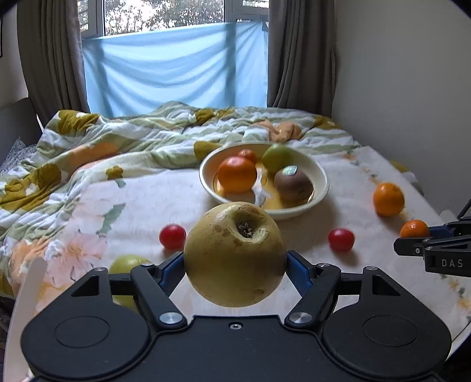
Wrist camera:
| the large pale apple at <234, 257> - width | 0.06m. |
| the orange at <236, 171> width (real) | 0.06m. |
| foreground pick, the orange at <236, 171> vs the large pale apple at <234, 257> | The large pale apple. |
